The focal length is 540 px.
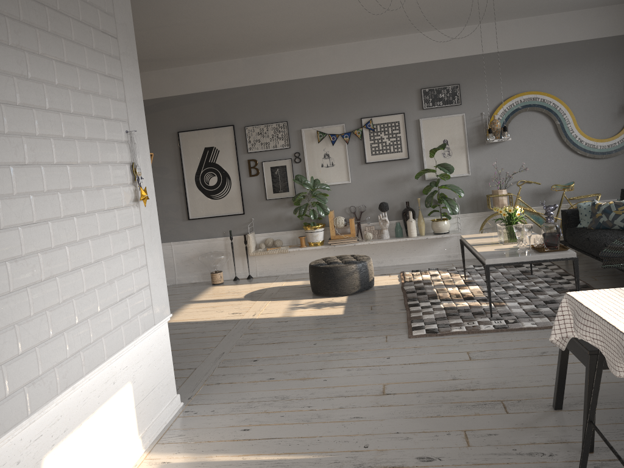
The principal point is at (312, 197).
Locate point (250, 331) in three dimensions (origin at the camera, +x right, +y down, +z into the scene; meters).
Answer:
(-0.56, 1.22, 4.91)

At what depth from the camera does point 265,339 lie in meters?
4.63

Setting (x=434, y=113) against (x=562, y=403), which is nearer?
(x=562, y=403)

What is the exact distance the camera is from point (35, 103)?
228 centimetres

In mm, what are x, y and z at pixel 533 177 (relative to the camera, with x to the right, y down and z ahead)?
(2847, -259, 6929)

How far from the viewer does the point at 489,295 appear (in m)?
4.44

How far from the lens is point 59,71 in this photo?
2.48 metres

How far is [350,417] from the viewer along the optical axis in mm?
3024

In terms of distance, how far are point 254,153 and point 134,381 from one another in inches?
187

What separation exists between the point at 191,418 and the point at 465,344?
6.60 feet

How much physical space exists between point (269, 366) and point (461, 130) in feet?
14.2

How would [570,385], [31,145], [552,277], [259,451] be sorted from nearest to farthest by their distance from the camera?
[31,145], [259,451], [570,385], [552,277]

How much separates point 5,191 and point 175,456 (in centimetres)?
164

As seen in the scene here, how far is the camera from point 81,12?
8.94ft

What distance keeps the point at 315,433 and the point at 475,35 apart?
562cm

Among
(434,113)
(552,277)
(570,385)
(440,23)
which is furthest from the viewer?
(434,113)

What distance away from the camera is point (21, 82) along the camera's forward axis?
220 centimetres

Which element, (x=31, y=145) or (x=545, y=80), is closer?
(x=31, y=145)

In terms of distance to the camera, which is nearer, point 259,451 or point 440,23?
point 259,451

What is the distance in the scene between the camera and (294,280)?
6960 millimetres

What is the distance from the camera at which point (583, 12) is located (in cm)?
672

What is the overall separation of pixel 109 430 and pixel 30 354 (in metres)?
0.76

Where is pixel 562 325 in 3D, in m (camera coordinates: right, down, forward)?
(1.03, 0.53, 2.23)
